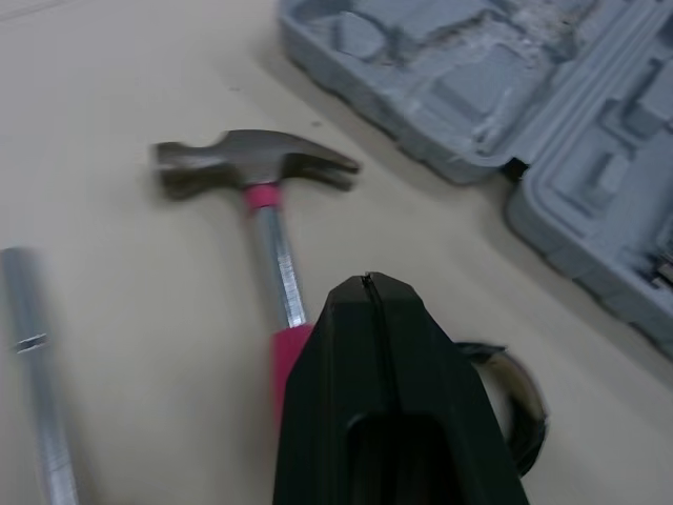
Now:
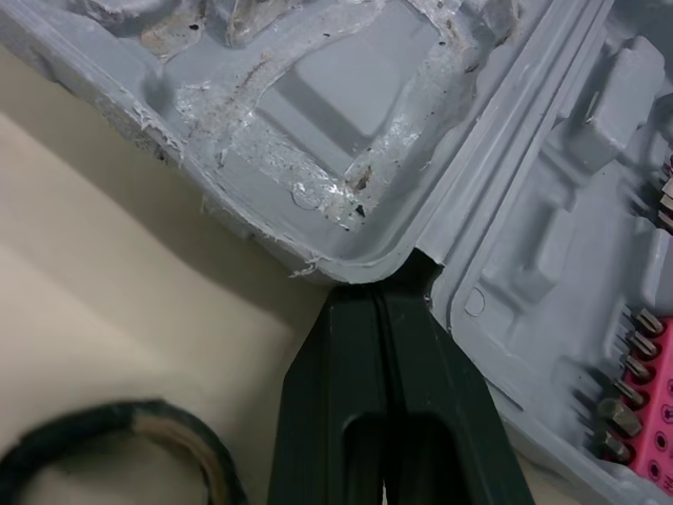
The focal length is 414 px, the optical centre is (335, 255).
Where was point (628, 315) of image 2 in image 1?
out of view
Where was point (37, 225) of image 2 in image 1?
[447, 260]
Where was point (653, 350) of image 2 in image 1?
out of view
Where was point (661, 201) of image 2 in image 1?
out of view
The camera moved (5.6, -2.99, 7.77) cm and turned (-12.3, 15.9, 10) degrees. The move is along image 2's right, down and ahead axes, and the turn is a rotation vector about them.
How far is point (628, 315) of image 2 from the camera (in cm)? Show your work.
Same point in image 1: out of view, so can't triangulate
Depth ≈ 12.2 cm
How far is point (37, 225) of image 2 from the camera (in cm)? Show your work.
Same point in image 1: (447, 260)
Lens distortion: small
With the camera's turn undone = (447, 260) rotated by (12.3, -15.9, -10) degrees = (322, 162)
Disparity in x = 322 − 37 = 285 px
Pixels from centre = 322 − 335 = -13 px
Depth = (focal length × move right − pixels from centre × move ahead) / disparity = (414 × 5.6 − (-13) × 7.77) / 285 = (2318.4 − (-101.01)) / 285 = 2419.41 / 285 = 8.5 cm
